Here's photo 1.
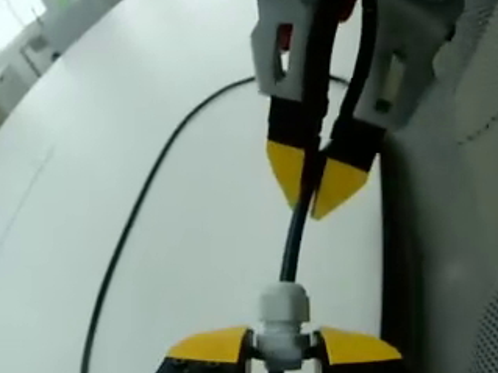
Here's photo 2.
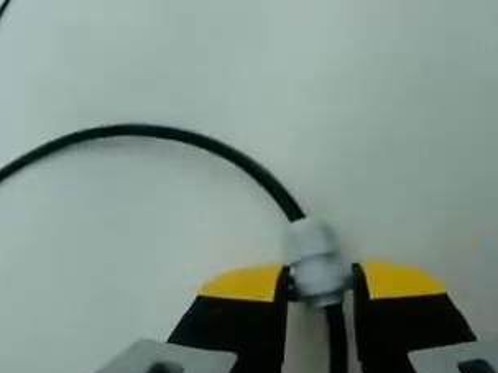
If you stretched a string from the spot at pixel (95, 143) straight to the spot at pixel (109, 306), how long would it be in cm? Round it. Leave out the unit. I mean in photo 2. 9
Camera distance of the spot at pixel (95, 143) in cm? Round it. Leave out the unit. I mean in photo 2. 19
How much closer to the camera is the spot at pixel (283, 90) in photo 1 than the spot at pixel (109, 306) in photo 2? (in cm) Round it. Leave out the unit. 2
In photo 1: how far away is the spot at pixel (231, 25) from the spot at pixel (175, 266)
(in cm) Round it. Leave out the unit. 49
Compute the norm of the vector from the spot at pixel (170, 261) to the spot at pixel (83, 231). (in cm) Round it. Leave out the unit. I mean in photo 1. 15
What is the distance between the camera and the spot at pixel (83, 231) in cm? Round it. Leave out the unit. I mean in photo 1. 36
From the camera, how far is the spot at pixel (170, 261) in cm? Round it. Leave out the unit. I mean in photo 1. 29
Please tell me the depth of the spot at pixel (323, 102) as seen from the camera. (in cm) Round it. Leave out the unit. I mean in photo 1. 14
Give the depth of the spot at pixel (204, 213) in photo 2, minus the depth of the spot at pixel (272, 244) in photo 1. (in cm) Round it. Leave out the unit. -10
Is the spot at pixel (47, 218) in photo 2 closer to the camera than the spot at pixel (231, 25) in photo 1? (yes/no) Yes.
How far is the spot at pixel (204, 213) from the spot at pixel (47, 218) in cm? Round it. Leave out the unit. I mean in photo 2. 10
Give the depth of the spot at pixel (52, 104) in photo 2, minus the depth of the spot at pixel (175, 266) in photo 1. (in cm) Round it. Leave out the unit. -8
